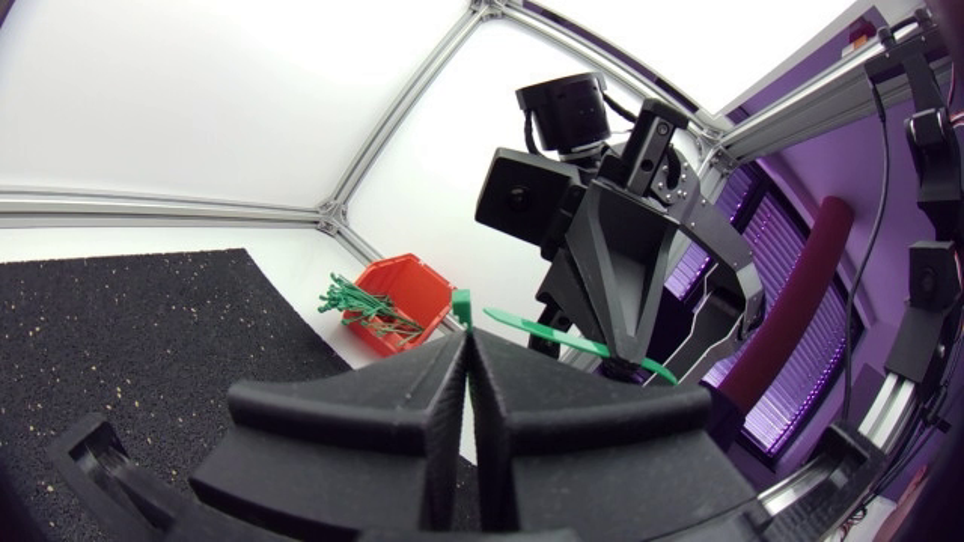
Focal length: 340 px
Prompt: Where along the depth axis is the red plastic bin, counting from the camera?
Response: 710 mm

